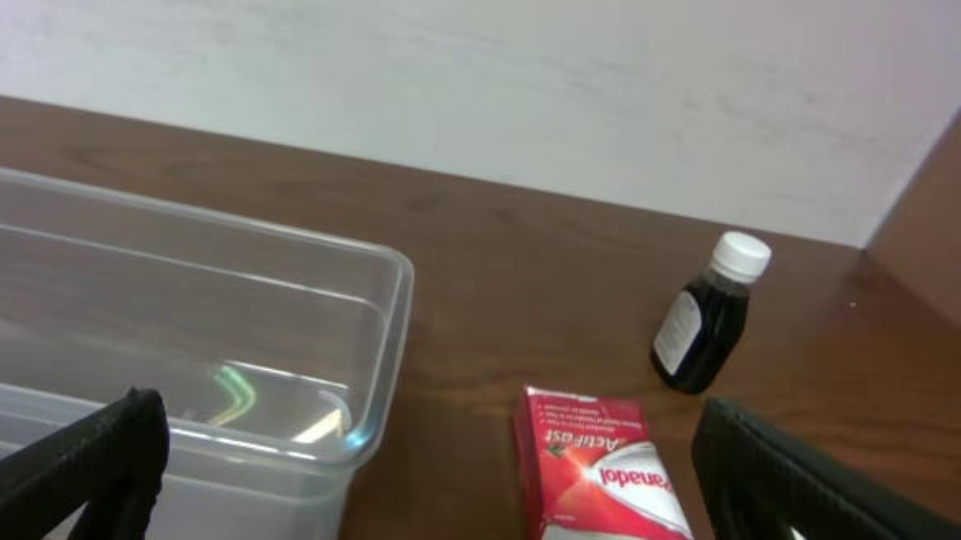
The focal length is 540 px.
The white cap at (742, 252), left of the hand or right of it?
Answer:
right
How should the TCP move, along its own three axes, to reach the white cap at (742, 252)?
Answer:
0.191 m to the right / 0.071 m down / 0.224 m forward
